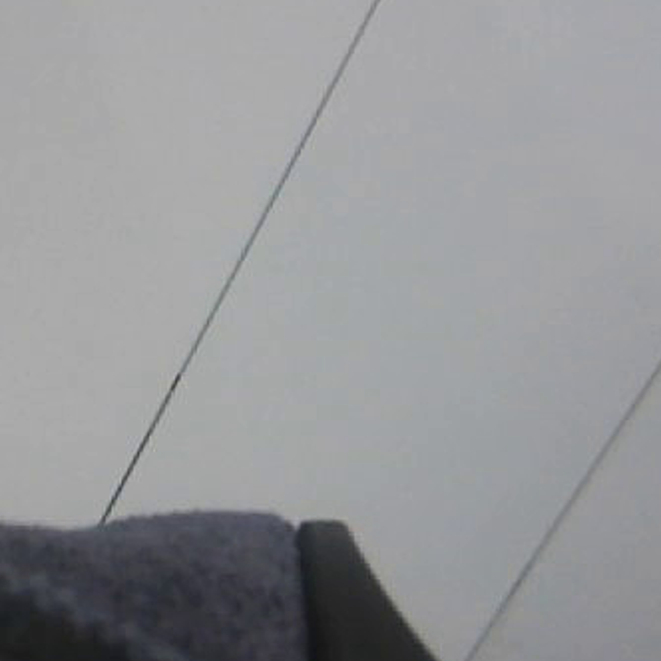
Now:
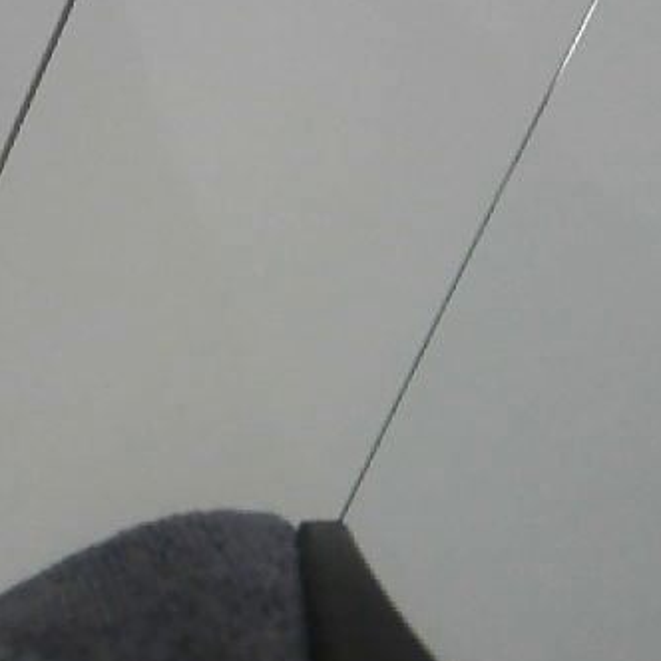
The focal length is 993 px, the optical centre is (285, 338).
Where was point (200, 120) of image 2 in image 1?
out of view
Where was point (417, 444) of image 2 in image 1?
[284, 233]
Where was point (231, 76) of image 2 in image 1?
out of view
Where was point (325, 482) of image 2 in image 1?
[198, 265]
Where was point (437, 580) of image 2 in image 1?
[296, 355]
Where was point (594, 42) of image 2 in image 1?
out of view
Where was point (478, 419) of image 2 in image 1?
[342, 211]
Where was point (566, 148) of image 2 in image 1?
out of view
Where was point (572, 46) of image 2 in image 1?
out of view
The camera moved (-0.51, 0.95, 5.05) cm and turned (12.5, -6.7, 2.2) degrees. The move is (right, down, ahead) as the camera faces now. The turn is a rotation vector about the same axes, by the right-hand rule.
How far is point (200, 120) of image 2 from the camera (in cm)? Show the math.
Same point in image 1: out of view, so can't triangulate
Estimated depth ≈ 66.6 cm
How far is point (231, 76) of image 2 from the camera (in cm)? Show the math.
Same point in image 1: out of view, so can't triangulate
Estimated depth ≈ 66.1 cm
